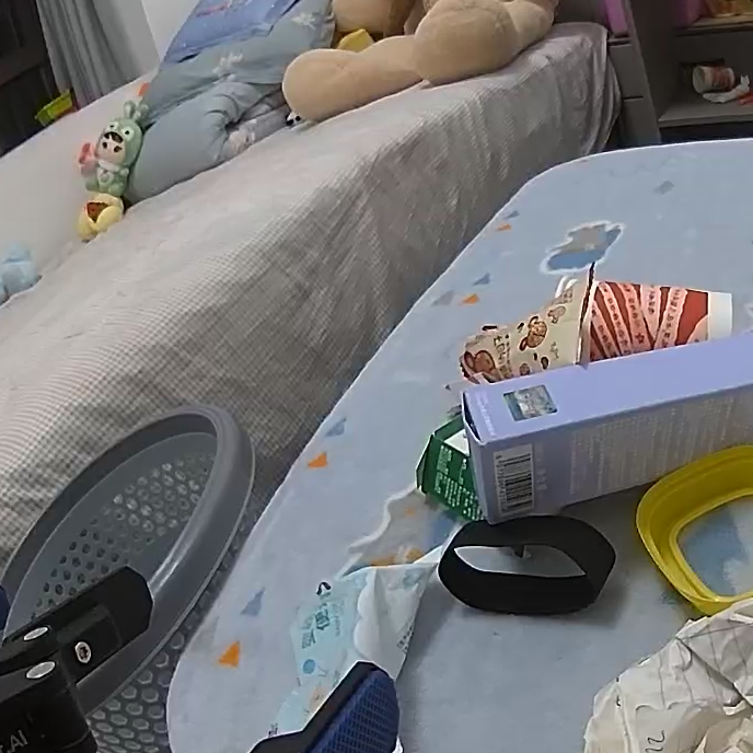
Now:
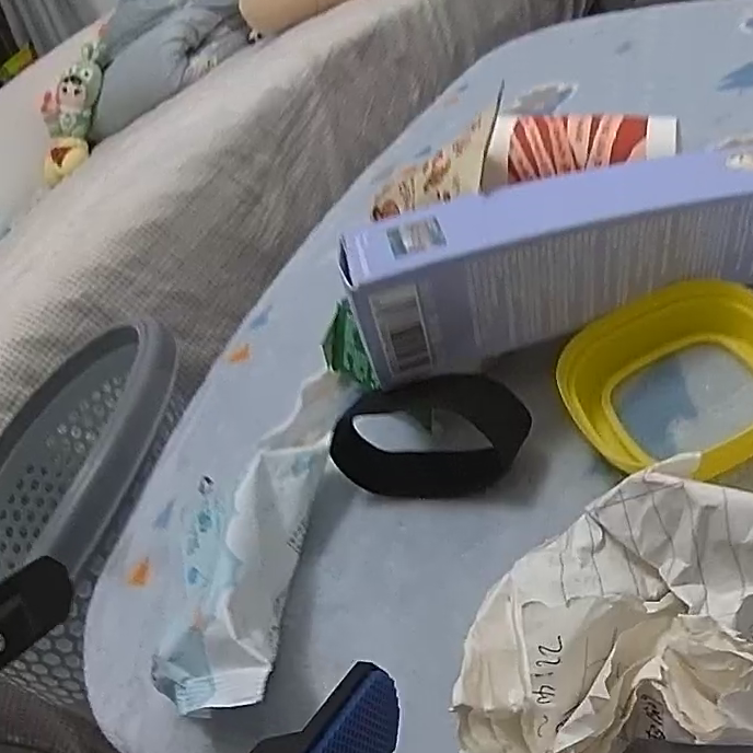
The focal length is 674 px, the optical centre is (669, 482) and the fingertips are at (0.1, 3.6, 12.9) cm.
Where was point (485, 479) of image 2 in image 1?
[577, 604]
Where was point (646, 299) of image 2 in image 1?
[706, 458]
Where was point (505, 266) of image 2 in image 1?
[602, 433]
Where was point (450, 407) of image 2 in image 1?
[551, 544]
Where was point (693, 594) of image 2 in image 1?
out of view
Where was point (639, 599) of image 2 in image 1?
[719, 704]
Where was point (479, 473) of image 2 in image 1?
[571, 598]
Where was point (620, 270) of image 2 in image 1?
[689, 437]
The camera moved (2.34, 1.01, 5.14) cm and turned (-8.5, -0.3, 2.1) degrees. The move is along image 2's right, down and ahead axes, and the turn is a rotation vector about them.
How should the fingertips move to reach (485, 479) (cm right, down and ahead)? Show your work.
In image 1: (577, 604)
Lens distortion: small
With the camera's turn undone = (577, 604) rotated by (8.5, 0.3, -2.1) degrees = (585, 506)
Disparity in x = 585 - 485 = 100 px
Pixels from centre = 585 - 669 = -84 px
Depth = (focal length * move right - pixels from centre * move ahead) / disparity = (674 * 2.34 - (-84) * 5.14) / 100 = (1577.16 - (-431.76)) / 100 = 2008.92 / 100 = 20.1 cm
Right of the camera = (x - centre x) * depth / focal length = (485 - 669) * 20.1 / 674 = -5.5 cm
Down from the camera = (y - centre y) * depth / focal length = (479 - 482) * 20.1 / 674 = -0.1 cm
From the fingertips = (right, down, depth) - fingertips = (-5.5, -0.1, 20.1) - (0.1, 3.6, 12.9) = (-5.6, -3.7, 7.2) cm
Would closing now pinch that exact spot? no
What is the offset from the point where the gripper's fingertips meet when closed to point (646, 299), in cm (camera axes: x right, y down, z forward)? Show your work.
In image 1: (706, 458)
Lens distortion: small
With the camera's turn undone = (706, 458) rotated by (8.5, 0.3, -2.1) degrees = (707, 355)
Disparity in x = 707 - 646 = 61 px
Pixels from centre = 707 - 669 = 38 px
Depth = (focal length * move right - pixels from centre * move ahead) / disparity = (674 * 2.34 - 38 * 5.14) / 61 = (1577.16 - 195.32) / 61 = 1381.84 / 61 = 22.7 cm
Right of the camera ~ -0.8 cm
Down from the camera ~ -6.3 cm
From the fingertips = (right, down, depth) - fingertips = (-0.8, -6.3, 22.7) - (0.1, 3.6, 12.9) = (-0.9, -9.9, 9.8) cm
Would closing now pinch that exact spot? no
